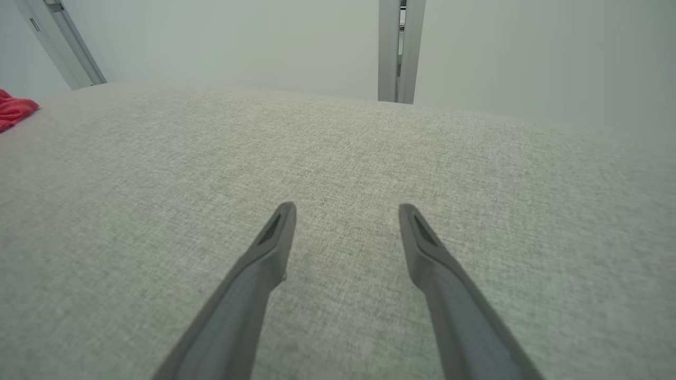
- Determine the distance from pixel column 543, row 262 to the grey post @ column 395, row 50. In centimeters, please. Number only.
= 47.9
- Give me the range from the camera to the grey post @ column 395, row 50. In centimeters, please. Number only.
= 48.4
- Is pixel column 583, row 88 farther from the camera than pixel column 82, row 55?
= No.
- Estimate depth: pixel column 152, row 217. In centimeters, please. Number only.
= 14.1
